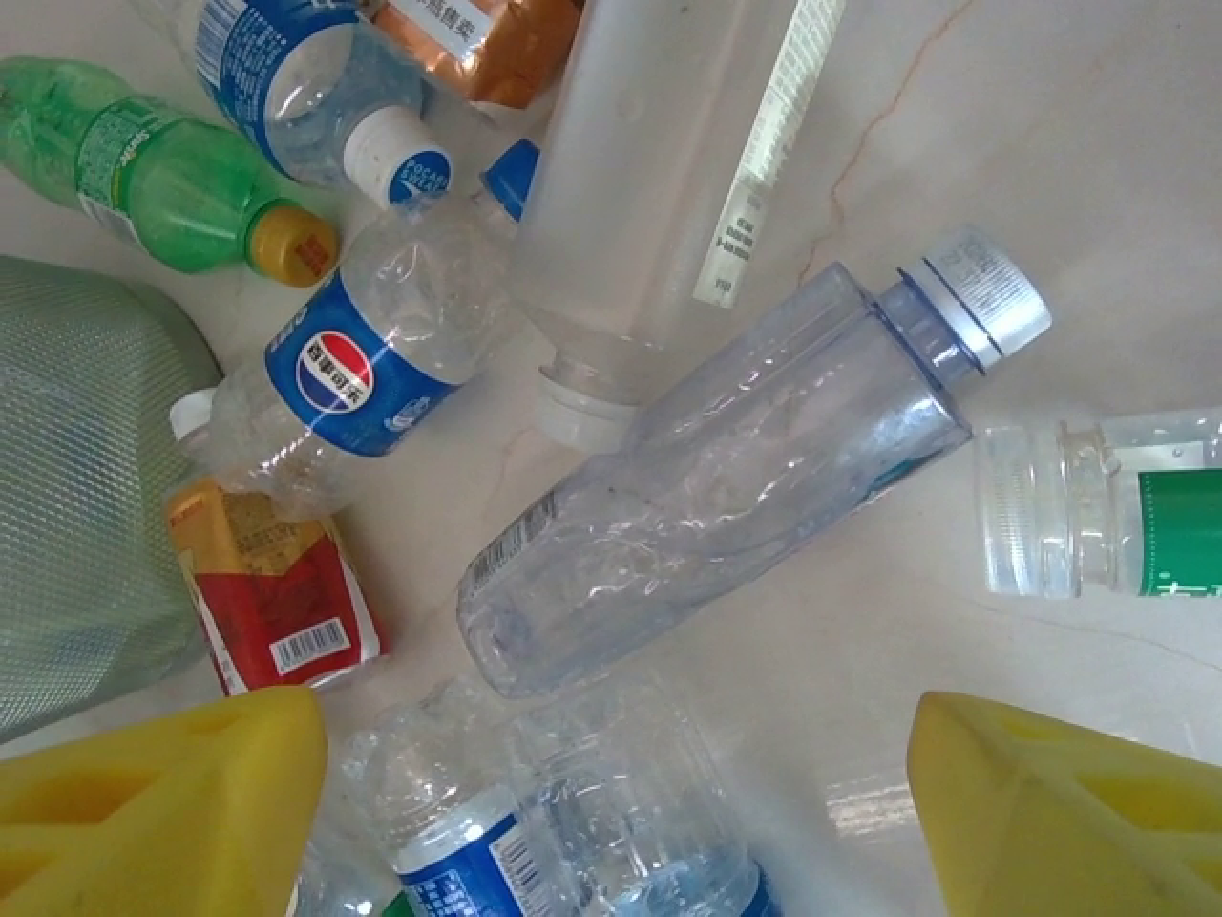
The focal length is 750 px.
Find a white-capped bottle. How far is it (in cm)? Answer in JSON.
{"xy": [1110, 505], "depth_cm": 15.6}
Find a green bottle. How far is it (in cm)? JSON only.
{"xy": [167, 180], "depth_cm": 28.4}
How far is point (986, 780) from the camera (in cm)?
7.7
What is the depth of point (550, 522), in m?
0.213
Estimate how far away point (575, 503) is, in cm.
20.9
